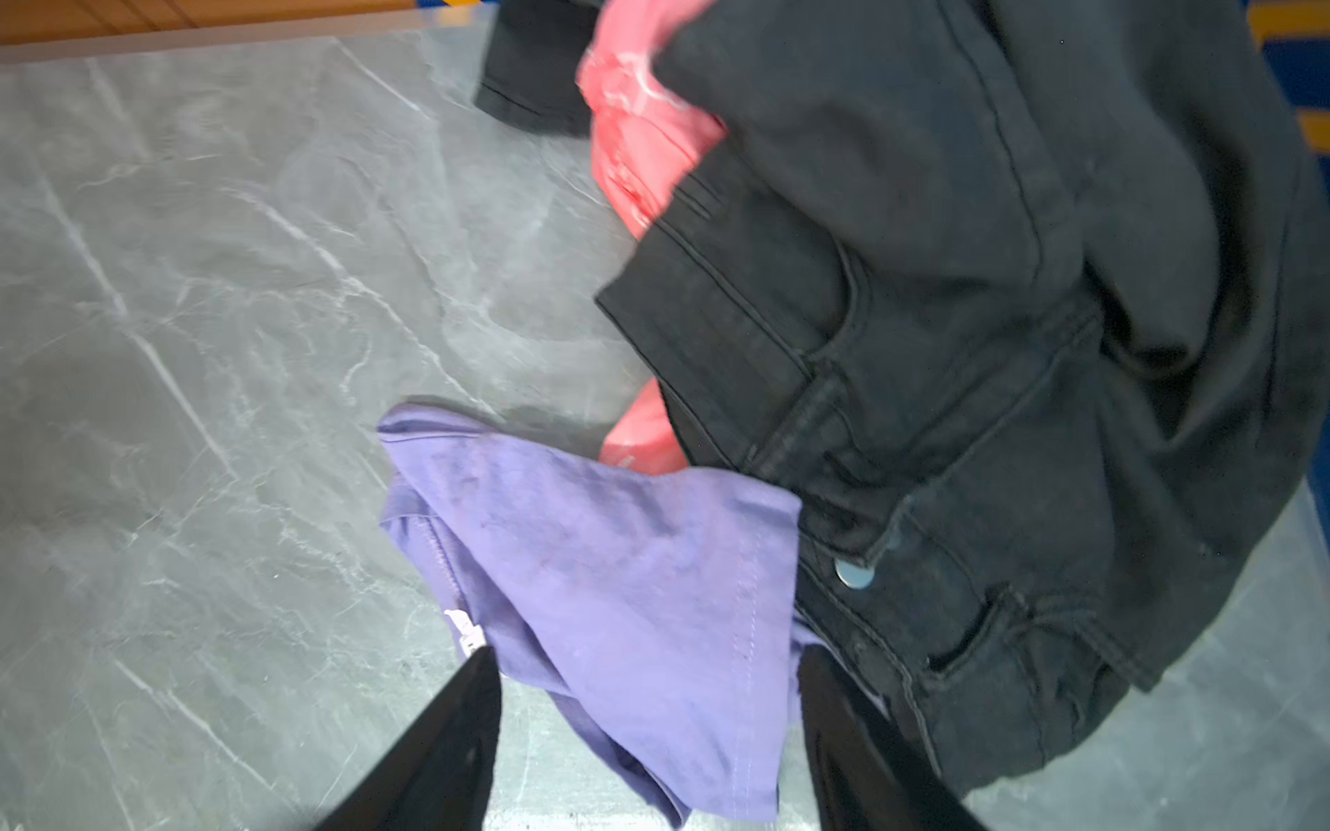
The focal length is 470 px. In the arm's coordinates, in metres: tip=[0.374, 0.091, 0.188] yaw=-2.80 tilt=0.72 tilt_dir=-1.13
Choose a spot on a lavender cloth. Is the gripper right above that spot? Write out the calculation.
Lavender cloth: at (621, 578)
Going straight down, the gripper lands at: (668, 594)
Gap right in the image ≈ -0.022 m
Gap up in the image ≈ 0.006 m
Image right, in the arm's axes = (cos(yaw), sin(yaw)) = (cos(-2.80), sin(-2.80)) = (-0.942, -0.335)
Image up, in the arm's axes = (-sin(yaw), cos(yaw)) = (0.335, -0.942)
Move = gap right × image right + gap up × image up = -0.022 × (-0.942, -0.335) + 0.006 × (0.335, -0.942) = (0.023, 0.002) m
Goal = tip + move = (0.374, 0.091) + (0.023, 0.002) = (0.397, 0.093) m
Distance to move = √(0.023² + 0.002²) = 0.023 m
Lined up (within 0.02 m)? 0.023 ≥ 0.02, so no
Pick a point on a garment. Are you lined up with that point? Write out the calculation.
Garment: at (967, 304)
Going straight down, the gripper lands at: (668, 594)
Gap right in the image ≈ 0.133 m
Gap up in the image ≈ 0.114 m
Image right, in the arm's axes = (cos(yaw), sin(yaw)) = (cos(-2.80), sin(-2.80)) = (-0.942, -0.335)
Image up, in the arm's axes = (-sin(yaw), cos(yaw)) = (0.335, -0.942)
Move = gap right × image right + gap up × image up = 0.133 × (-0.942, -0.335) + 0.114 × (0.335, -0.942) = (-0.087, -0.152) m
Goal = tip + move = (0.374, 0.091) + (-0.087, -0.152) = (0.287, -0.061) m
Distance to move = √((-0.087)² + (-0.152)²) = 0.175 m
Lined up (within 0.02 m)? 0.175 ≥ 0.02, so no
